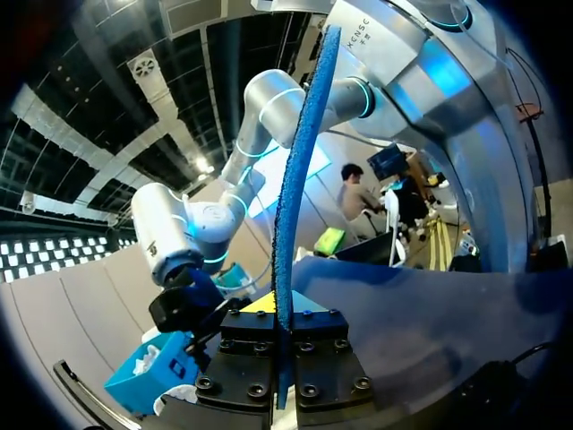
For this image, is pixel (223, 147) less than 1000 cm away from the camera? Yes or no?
Yes
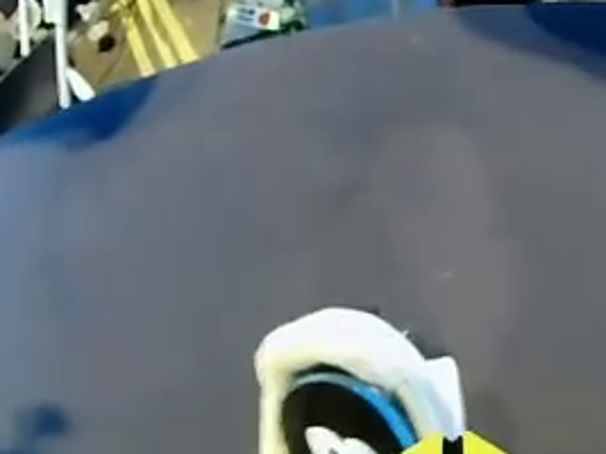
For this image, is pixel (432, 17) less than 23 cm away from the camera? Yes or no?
No
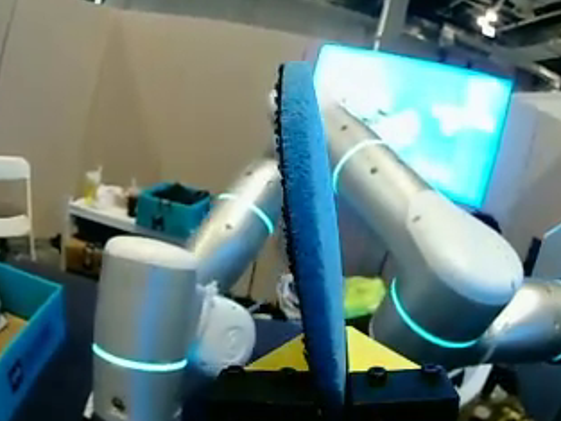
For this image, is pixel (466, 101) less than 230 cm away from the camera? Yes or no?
Yes
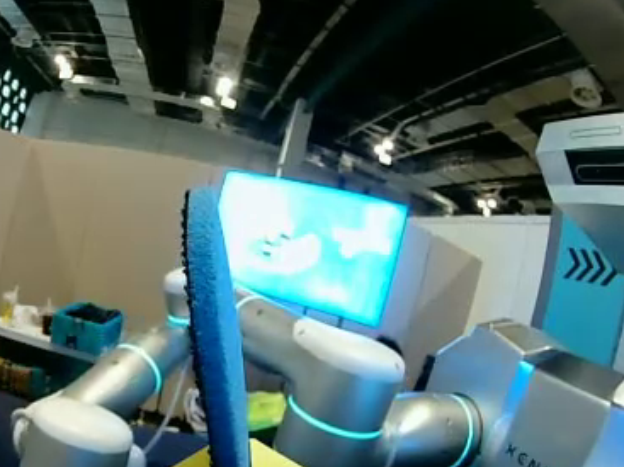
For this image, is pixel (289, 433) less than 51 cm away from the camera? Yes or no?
Yes
